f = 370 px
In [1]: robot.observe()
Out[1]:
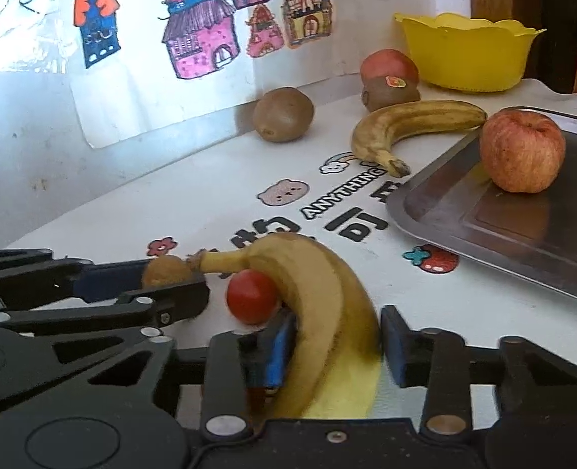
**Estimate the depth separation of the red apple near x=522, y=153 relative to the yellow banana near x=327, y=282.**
3 inches

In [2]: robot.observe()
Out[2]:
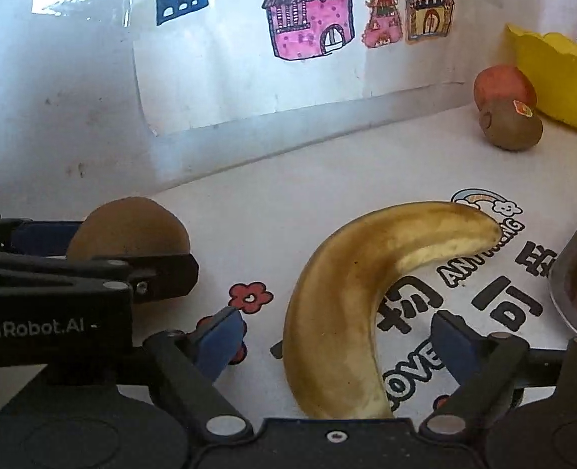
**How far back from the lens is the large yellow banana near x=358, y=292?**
5 inches

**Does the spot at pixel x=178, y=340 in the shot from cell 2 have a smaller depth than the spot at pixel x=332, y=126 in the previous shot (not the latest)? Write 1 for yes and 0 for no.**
1

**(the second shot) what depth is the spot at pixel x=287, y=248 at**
8 inches

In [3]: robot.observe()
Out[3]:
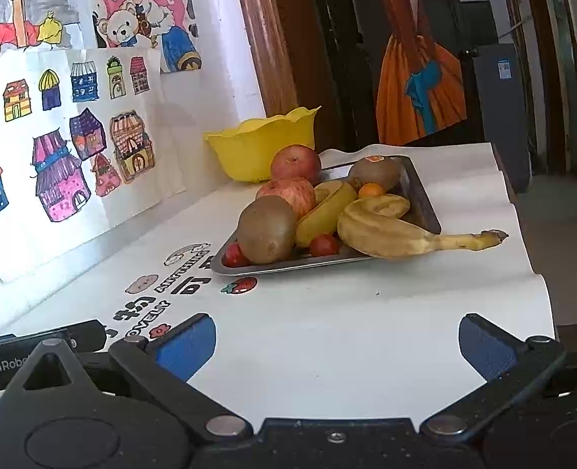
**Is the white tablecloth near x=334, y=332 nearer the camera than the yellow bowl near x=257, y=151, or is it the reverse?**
the white tablecloth

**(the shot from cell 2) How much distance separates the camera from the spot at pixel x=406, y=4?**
11 inches

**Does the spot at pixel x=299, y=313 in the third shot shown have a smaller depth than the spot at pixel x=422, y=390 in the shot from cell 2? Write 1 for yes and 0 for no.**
0

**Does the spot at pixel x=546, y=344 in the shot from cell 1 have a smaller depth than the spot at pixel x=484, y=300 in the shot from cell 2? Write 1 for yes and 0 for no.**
1

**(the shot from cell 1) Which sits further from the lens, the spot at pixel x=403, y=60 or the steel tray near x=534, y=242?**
the spot at pixel x=403, y=60

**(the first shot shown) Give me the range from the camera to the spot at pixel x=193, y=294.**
7 inches

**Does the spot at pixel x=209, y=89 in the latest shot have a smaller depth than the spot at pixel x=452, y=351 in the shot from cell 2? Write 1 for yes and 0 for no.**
0

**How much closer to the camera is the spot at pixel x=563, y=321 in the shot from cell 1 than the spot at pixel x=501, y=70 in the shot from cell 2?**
7 inches

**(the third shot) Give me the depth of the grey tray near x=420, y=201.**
14 inches

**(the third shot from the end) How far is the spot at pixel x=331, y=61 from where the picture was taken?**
17 inches

